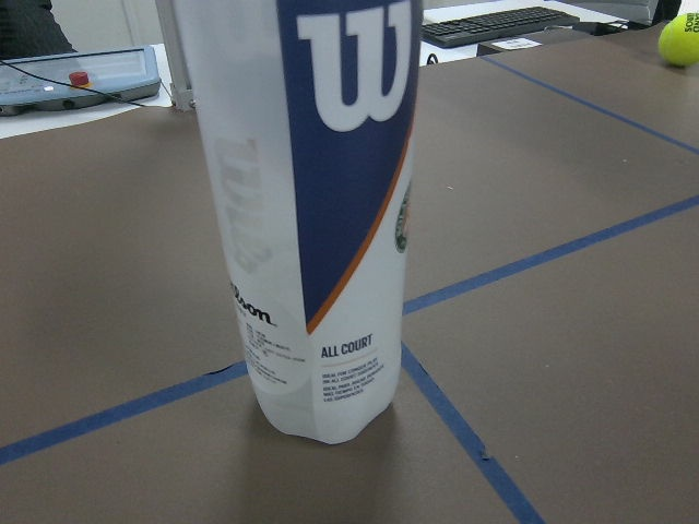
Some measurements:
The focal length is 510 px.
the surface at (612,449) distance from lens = 0.243 meters
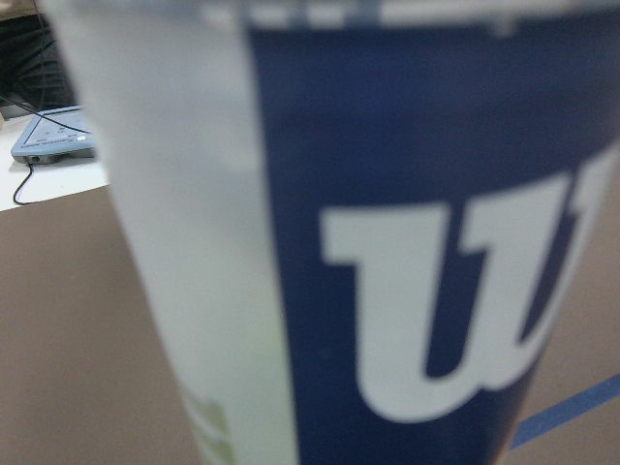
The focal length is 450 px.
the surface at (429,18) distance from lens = 0.098 meters
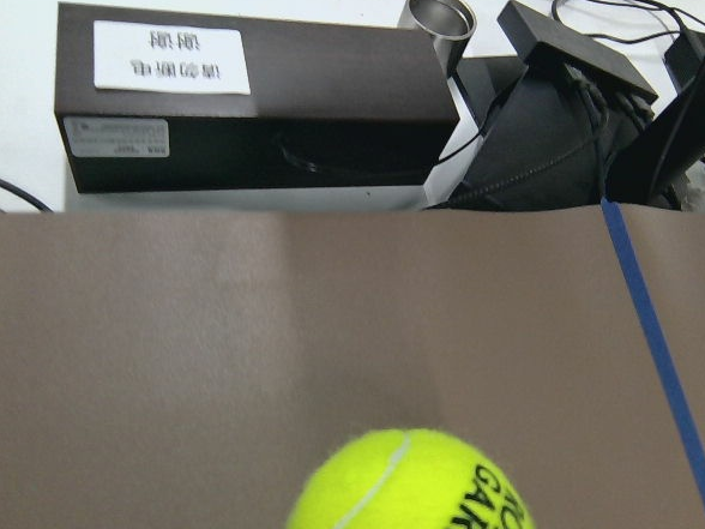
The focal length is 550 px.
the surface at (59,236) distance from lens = 0.214 meters
